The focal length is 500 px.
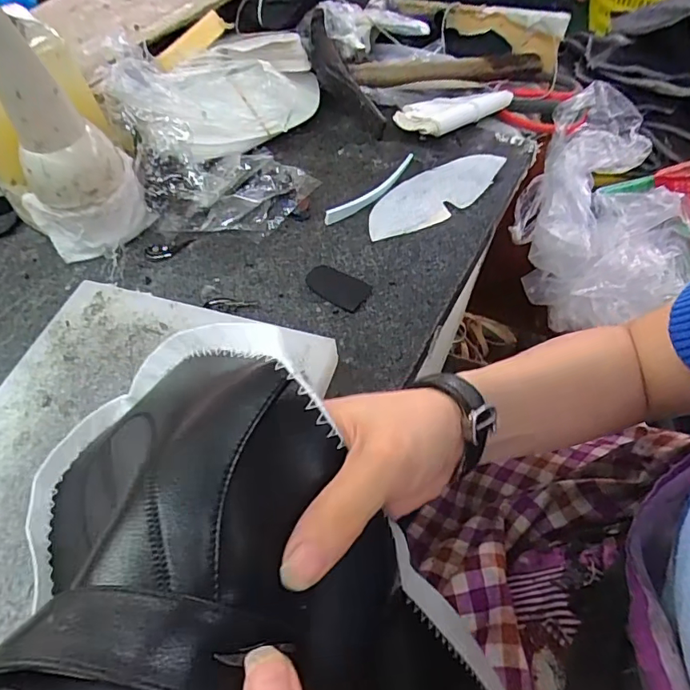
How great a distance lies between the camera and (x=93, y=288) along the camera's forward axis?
360 mm

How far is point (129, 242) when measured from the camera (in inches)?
16.59

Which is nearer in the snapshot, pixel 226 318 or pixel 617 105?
pixel 226 318

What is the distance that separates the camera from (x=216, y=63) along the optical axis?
0.449 meters

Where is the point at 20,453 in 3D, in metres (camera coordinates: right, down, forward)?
(-0.189, 0.063, 0.293)

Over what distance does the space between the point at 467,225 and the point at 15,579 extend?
382 mm

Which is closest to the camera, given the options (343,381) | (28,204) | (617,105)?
(343,381)

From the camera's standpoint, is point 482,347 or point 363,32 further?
point 482,347

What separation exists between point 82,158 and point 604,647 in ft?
1.635

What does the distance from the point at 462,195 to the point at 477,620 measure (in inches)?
13.31

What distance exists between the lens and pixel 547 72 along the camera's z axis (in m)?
0.561

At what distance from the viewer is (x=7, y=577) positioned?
256 millimetres

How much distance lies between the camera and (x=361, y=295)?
37.7 centimetres

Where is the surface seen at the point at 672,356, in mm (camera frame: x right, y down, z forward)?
(207, 7, 318)

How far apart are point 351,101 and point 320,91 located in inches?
1.35

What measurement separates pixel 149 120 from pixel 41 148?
0.093 m

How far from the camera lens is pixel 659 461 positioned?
0.390 m

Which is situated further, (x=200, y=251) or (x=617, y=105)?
(x=617, y=105)

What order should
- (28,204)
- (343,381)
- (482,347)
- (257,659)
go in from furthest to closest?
1. (482,347)
2. (28,204)
3. (343,381)
4. (257,659)

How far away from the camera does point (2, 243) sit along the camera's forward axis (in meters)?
0.436

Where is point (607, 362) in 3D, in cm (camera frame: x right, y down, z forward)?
(16.1, 1.1, 31.0)

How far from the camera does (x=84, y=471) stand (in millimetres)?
276

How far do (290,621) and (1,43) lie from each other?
0.362m
